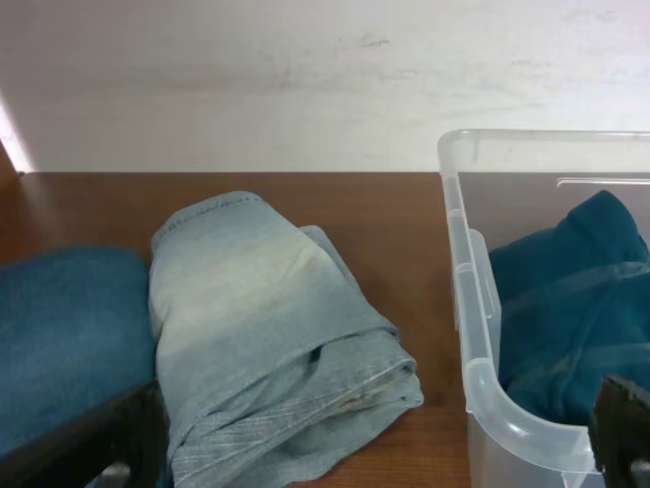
**Say how far the tool tip is from the light jeans at pixel (287, 366).**
17.8 cm

